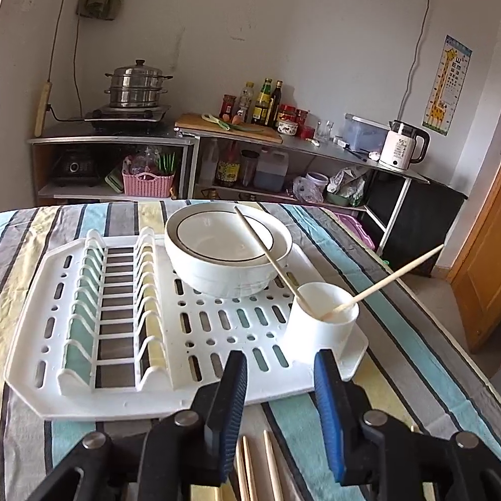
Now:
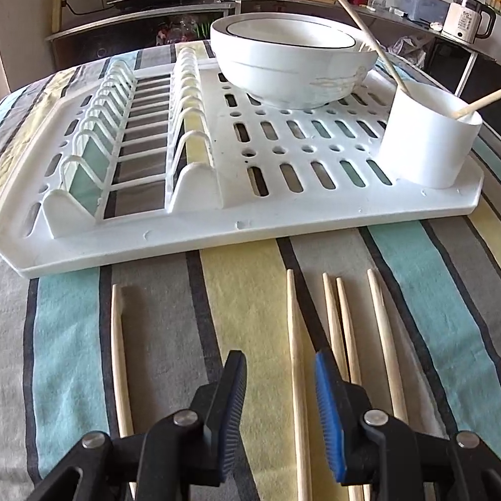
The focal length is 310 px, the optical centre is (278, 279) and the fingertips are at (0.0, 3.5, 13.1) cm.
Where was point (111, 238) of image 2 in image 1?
[102, 403]
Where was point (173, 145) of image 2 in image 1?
[138, 334]
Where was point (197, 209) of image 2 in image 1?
[156, 390]
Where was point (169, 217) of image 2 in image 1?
[139, 393]
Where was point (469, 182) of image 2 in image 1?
[353, 353]
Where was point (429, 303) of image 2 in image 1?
[307, 449]
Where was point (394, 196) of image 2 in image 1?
[287, 378]
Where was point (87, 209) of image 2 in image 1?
[84, 381]
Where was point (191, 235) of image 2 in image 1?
[153, 409]
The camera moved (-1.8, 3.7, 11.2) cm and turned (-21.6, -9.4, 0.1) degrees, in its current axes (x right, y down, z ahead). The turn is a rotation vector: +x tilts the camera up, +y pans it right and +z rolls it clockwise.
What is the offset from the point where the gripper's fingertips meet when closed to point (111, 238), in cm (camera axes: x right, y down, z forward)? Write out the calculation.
Same point in image 1: (102, 403)
Lens distortion: too large to triangulate
Estimated depth ≈ 15.0 cm
Right of the camera ≈ -9.1 cm
Down from the camera ≈ -2.2 cm
Offset = (right, down, depth) − fingertips = (-9.1, -2.2, 15.0) − (0.0, 3.5, 13.1) = (-9.1, -5.7, 1.9) cm
Would closing now pinch that exact spot? no
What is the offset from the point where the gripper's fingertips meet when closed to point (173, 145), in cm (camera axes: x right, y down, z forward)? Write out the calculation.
Same point in image 1: (138, 334)
Lens distortion: too large to triangulate
Estimated depth ≈ 19.9 cm
Right of the camera ≈ -7.5 cm
Down from the camera ≈ -9.7 cm
Offset = (right, down, depth) − fingertips = (-7.5, -9.7, 19.9) − (0.0, 3.5, 13.1) = (-7.5, -13.2, 6.8) cm
Would closing now pinch that exact spot? no
